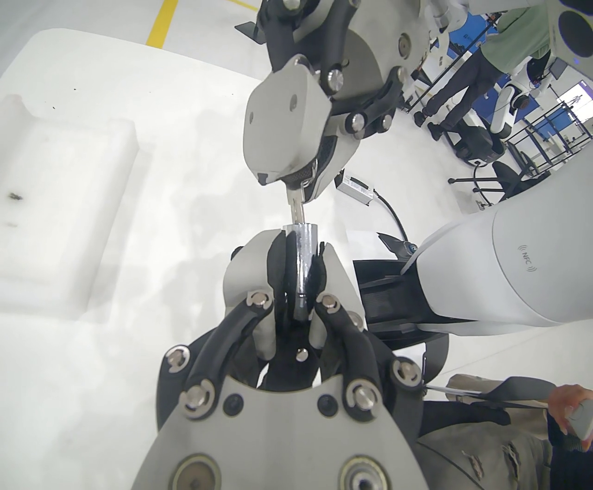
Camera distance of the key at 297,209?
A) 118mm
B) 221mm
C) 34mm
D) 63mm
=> A) 118mm
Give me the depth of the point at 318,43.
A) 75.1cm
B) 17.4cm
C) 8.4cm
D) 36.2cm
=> C) 8.4cm
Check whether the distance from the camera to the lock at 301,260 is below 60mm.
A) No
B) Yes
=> A) No
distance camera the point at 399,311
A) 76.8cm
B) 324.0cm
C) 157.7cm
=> A) 76.8cm
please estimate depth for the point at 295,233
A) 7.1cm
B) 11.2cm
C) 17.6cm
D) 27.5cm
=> B) 11.2cm
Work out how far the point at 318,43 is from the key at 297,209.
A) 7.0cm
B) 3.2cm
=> A) 7.0cm
